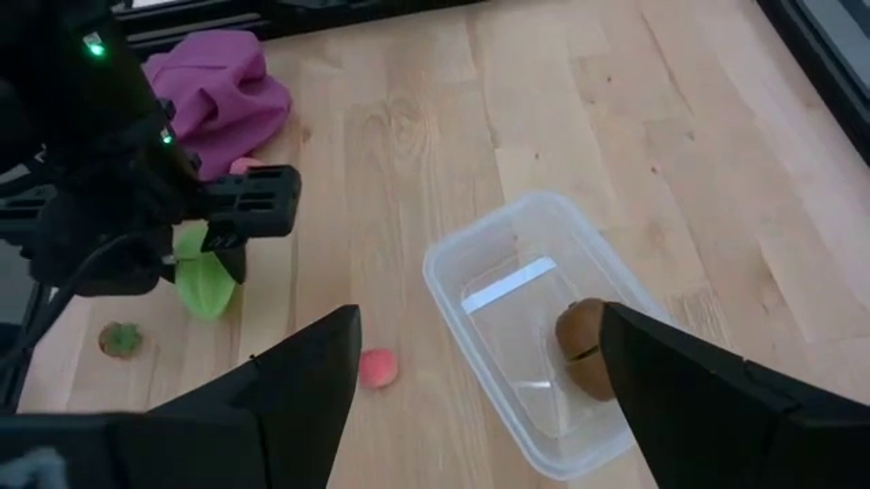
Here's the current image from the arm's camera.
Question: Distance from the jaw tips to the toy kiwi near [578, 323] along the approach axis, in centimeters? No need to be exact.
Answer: Roughly 16 centimeters.

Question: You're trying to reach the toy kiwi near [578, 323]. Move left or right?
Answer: Right.

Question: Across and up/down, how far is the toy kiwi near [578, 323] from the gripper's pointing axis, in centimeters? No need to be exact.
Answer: Right by 8 centimeters / down by 9 centimeters.

